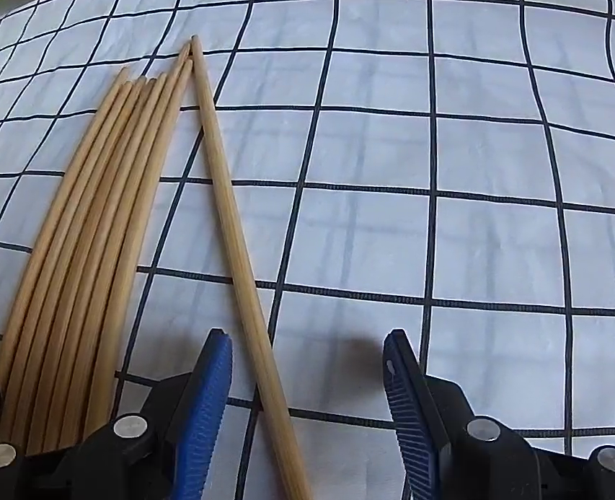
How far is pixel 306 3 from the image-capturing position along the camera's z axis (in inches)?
8.11

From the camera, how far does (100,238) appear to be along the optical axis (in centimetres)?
15.7

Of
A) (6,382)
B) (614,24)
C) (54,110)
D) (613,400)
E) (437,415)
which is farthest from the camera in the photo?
(54,110)

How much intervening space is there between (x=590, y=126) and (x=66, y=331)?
8.80 inches

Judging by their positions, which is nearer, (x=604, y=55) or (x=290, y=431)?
(x=290, y=431)

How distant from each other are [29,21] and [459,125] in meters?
0.314

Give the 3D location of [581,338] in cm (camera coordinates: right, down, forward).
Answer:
(8.7, 2.8, 11.9)

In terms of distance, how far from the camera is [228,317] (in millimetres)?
141

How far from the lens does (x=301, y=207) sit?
156 mm

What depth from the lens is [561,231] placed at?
136 millimetres

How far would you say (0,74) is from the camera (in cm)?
24.2

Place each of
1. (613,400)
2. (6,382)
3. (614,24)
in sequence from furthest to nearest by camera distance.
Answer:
(614,24) > (6,382) > (613,400)

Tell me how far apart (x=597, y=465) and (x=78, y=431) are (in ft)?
0.480

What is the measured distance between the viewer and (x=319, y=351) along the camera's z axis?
5.21 inches

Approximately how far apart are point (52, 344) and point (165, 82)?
0.423ft

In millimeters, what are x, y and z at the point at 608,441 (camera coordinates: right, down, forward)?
(91, 59, 103)

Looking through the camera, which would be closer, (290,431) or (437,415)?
(437,415)

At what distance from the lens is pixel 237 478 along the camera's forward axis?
0.384 feet

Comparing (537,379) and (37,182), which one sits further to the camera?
(37,182)

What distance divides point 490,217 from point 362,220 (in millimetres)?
45

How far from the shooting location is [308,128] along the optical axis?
17.2 cm

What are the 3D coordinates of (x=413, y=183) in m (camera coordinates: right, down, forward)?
(0.038, -0.024, 0.154)

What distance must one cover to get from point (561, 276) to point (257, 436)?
109mm
